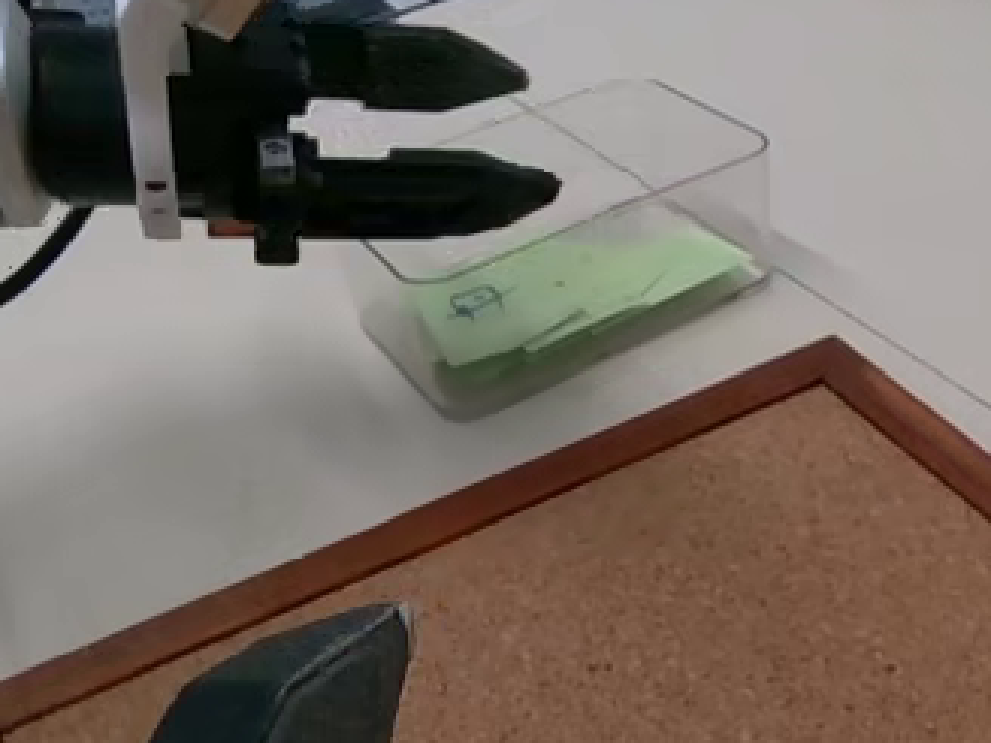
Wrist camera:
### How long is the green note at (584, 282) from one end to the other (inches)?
4.2

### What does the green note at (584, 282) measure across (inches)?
1.4

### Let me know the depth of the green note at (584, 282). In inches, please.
16.3

